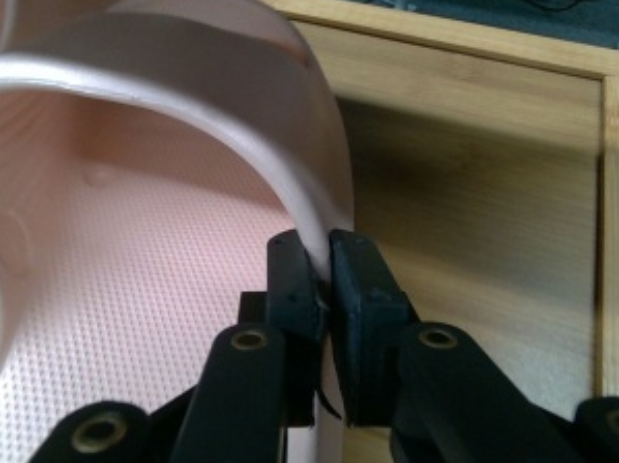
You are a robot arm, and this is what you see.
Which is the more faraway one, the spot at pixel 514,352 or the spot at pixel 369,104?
The spot at pixel 369,104.
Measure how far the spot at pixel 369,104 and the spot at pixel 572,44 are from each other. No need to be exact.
107 mm.
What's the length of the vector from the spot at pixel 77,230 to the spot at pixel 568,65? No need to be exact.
227 mm.
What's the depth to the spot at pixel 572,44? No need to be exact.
227 mm.
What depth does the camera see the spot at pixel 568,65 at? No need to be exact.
218 mm.
